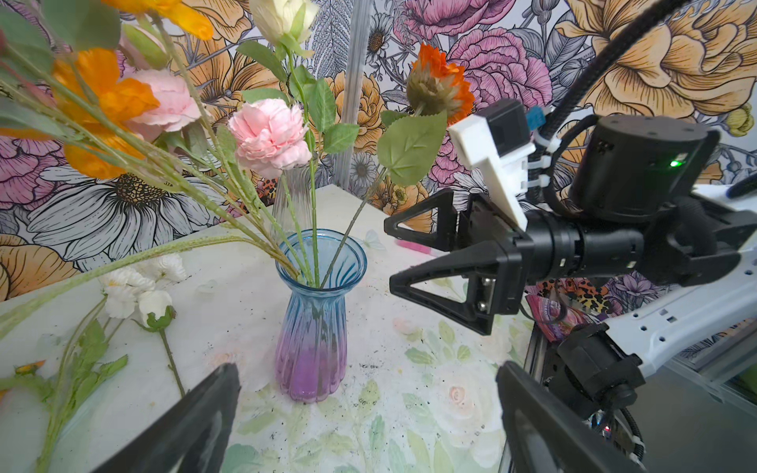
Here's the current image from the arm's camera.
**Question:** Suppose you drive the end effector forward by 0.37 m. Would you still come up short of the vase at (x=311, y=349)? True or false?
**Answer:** False.

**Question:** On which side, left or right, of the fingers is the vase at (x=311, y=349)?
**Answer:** Left, no doubt.

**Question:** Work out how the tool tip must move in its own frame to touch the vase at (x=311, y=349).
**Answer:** The gripper should go 0.065 m to the left, 0.175 m down and 0.162 m forward.

